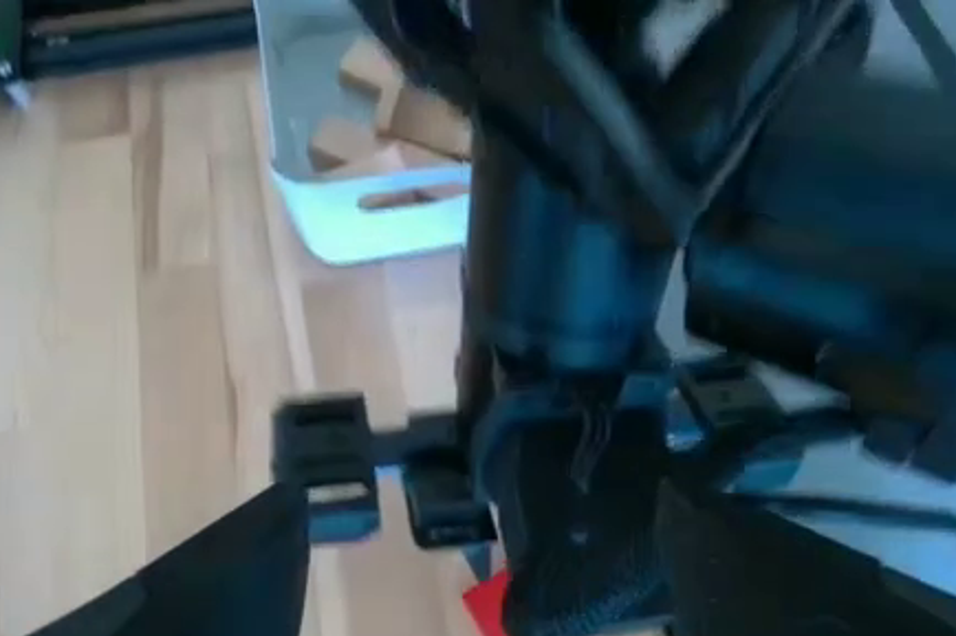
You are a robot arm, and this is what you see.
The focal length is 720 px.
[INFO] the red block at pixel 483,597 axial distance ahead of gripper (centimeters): 19
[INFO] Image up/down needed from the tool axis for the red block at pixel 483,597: down
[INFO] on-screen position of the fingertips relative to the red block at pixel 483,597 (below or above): above
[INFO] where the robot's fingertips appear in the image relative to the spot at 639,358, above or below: below
